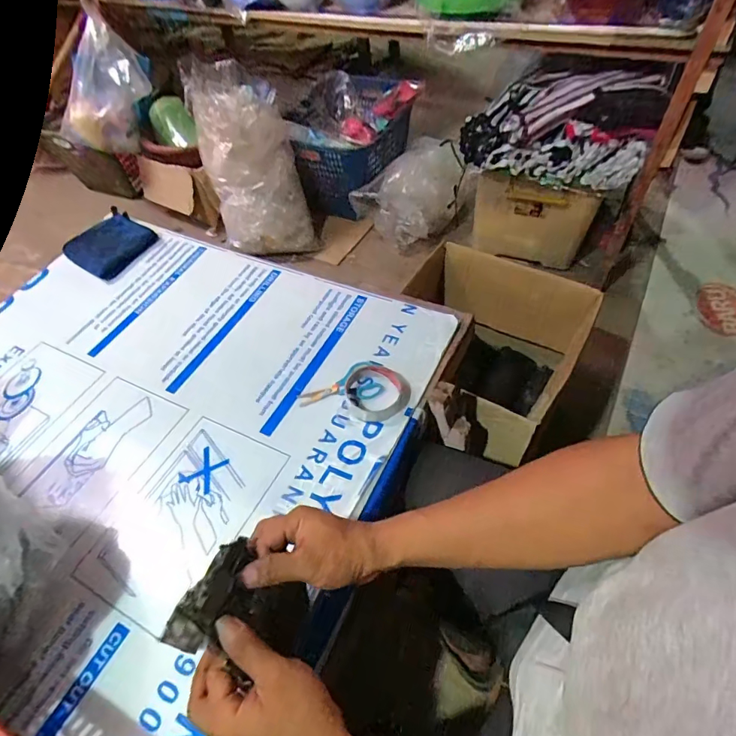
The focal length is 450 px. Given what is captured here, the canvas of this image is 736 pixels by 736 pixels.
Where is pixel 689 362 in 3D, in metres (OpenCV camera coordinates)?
(0.853, -0.015, 1.186)

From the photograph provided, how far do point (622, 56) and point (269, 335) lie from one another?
973mm

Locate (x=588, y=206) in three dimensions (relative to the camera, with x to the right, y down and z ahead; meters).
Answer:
(0.608, -0.444, 1.231)

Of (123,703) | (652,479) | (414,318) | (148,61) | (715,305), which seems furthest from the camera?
(148,61)

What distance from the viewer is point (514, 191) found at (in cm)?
124.3

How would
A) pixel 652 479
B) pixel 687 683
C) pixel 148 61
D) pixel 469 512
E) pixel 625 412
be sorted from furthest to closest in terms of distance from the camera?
1. pixel 148 61
2. pixel 625 412
3. pixel 469 512
4. pixel 652 479
5. pixel 687 683

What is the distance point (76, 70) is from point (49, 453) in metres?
1.391

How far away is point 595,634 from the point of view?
0.987ft

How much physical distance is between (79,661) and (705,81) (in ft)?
4.576

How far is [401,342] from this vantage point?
70.4cm

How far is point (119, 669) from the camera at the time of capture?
0.465m

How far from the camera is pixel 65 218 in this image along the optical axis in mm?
1743

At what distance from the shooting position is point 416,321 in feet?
2.395

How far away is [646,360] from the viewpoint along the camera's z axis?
120.3 cm

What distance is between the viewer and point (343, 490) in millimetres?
562

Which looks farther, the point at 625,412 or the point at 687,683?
the point at 625,412

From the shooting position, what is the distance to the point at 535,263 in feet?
4.764

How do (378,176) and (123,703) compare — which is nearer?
(123,703)

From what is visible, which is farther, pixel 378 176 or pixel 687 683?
pixel 378 176

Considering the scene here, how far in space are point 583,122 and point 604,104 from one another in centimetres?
5.6

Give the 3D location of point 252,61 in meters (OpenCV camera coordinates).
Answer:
(-0.592, -1.575, 2.292)

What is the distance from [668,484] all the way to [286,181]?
1.381 meters

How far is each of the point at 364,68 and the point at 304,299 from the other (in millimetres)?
2272
